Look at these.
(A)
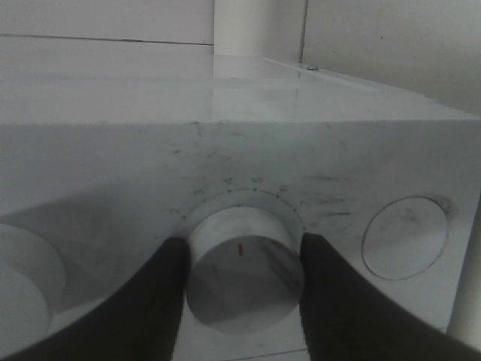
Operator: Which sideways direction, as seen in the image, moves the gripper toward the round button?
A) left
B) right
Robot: B
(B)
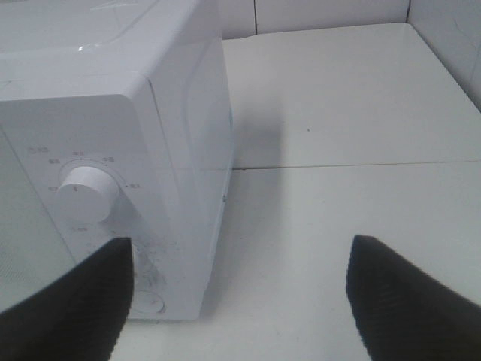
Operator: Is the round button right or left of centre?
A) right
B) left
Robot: B
